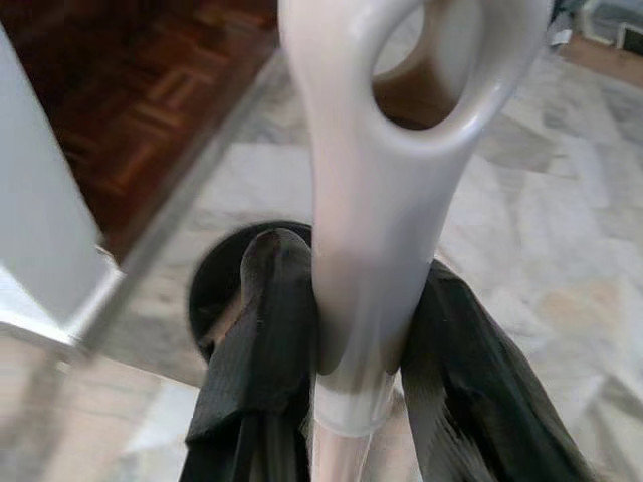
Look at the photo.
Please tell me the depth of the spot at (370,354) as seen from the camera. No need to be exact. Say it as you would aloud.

Eighty-two millimetres

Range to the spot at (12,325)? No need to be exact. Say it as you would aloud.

Seven hundred twenty-four millimetres

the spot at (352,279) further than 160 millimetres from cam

No

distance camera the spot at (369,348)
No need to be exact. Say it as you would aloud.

Eighty millimetres

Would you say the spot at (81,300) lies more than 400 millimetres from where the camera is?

Yes

